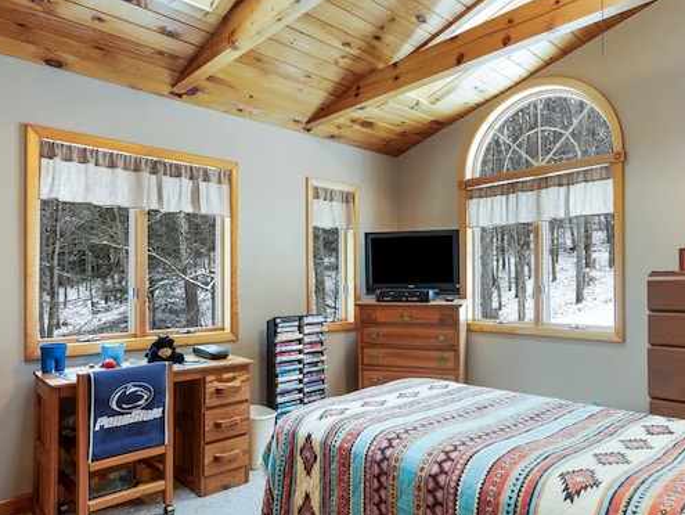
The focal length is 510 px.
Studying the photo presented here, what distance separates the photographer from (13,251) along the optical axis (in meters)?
2.88

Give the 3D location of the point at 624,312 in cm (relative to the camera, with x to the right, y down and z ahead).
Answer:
(199, 38, 352)

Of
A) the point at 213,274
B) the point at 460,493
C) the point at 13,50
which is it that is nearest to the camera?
the point at 460,493

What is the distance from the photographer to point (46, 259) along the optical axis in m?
3.10

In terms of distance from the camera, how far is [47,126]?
2985mm

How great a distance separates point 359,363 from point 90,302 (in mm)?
2109

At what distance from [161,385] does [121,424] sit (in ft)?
0.84

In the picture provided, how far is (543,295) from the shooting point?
404 centimetres

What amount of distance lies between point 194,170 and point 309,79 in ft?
3.45

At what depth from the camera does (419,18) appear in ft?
11.2

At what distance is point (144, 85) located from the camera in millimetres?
3323

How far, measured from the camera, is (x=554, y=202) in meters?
3.91

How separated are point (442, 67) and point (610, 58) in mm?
1393

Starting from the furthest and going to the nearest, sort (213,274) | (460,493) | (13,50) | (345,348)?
(345,348) → (213,274) → (13,50) → (460,493)

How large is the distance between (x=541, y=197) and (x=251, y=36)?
2.51 meters

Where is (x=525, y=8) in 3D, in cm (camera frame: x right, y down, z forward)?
(106, -144, 291)

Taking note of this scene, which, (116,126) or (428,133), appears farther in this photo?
(428,133)

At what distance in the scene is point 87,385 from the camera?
252 centimetres

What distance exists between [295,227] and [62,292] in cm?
173

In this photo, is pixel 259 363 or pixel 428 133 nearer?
pixel 259 363

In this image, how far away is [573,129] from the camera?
392 cm

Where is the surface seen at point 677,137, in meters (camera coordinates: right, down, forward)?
(2.24, -0.80, 3.32)

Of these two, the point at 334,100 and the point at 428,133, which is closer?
the point at 334,100
